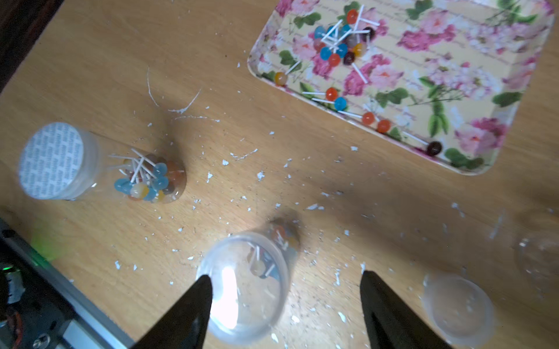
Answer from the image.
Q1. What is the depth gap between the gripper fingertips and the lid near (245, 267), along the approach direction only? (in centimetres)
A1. 1.6 centimetres

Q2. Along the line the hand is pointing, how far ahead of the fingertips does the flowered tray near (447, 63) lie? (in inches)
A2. 7.8 inches

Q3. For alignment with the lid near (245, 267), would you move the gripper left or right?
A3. left

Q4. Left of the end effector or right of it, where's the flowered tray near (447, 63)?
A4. right

